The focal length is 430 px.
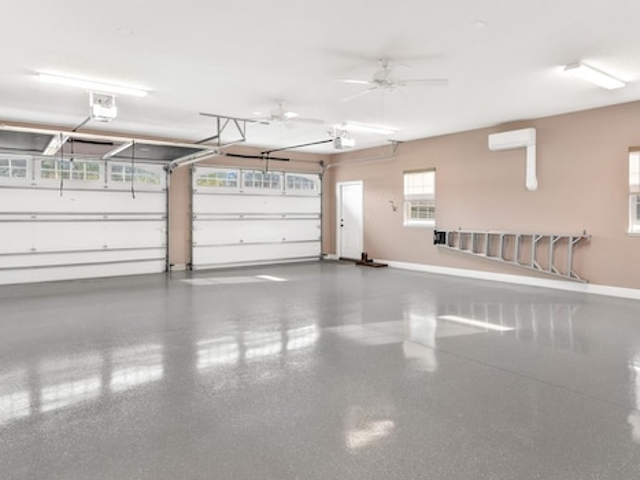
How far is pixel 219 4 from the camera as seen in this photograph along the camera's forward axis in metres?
3.12

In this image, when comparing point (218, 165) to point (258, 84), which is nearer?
point (258, 84)

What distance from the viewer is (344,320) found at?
489 centimetres

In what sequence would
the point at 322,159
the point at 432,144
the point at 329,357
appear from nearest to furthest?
the point at 329,357
the point at 432,144
the point at 322,159

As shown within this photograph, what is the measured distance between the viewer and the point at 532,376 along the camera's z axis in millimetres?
3222

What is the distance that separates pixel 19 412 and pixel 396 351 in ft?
8.94

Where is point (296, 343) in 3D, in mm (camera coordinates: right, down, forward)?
(-213, 950, 3995)

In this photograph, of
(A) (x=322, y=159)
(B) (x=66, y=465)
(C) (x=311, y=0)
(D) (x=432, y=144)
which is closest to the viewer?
(B) (x=66, y=465)

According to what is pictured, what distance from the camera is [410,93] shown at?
5.50 metres

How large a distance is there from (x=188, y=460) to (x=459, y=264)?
23.2 ft

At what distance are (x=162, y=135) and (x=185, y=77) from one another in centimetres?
407

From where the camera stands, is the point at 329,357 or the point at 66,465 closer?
the point at 66,465

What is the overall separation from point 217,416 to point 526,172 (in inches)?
254

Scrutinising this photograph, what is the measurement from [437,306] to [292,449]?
380 centimetres

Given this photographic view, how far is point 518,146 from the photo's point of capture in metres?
7.06

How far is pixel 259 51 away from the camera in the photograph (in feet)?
13.3

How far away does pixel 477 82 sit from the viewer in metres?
5.00

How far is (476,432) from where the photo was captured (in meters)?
2.40

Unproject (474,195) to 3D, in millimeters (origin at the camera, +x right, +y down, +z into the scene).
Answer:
(2926, -850, 7991)

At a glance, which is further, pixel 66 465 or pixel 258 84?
pixel 258 84

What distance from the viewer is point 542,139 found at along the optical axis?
22.7ft

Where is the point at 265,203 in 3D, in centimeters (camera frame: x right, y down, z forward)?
(-131, -88, 1020)

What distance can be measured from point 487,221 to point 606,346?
4129mm
